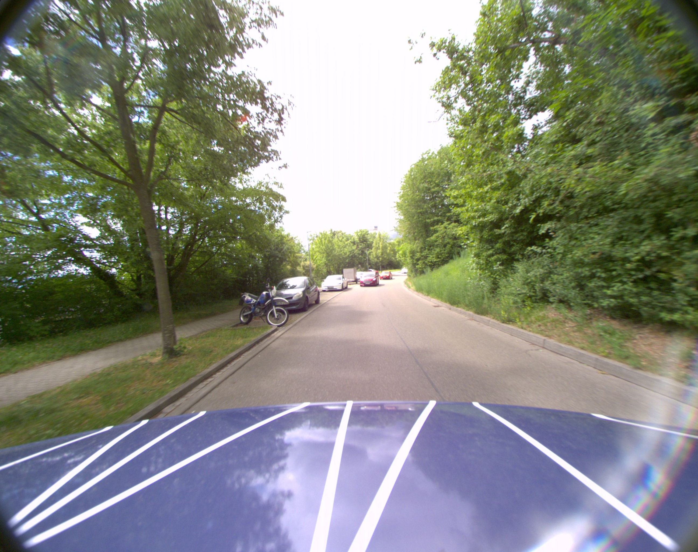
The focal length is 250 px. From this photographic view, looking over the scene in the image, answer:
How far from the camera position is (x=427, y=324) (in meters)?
8.04

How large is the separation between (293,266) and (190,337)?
56.9ft

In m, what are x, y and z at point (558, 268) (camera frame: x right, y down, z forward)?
(4.80, -0.25, 5.65)

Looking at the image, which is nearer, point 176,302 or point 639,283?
point 639,283

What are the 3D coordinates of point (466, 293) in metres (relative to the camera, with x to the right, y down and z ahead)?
(4.01, 0.51, 8.44)

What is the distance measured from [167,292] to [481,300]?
500 inches

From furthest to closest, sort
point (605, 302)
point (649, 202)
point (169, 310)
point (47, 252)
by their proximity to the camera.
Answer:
point (169, 310)
point (47, 252)
point (605, 302)
point (649, 202)

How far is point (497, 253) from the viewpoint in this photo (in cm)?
757

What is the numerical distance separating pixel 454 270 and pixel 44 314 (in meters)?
20.5

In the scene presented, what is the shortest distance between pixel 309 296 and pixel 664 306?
32.0 ft

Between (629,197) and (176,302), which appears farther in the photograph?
(176,302)

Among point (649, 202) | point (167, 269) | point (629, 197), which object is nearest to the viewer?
point (629, 197)

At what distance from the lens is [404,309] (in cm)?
1134

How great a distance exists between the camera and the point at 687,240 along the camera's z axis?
3.14 m

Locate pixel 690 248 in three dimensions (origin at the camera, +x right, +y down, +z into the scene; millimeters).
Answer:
(4083, -361, 2946)

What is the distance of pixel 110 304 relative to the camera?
9321 millimetres

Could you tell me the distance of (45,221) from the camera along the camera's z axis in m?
9.01

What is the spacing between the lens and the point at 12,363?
4.76 metres

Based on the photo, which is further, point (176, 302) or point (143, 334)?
point (176, 302)

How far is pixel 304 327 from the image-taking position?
799 cm

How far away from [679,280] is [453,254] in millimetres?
20277

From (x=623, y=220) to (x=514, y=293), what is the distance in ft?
10.6

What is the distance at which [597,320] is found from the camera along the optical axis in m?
4.72
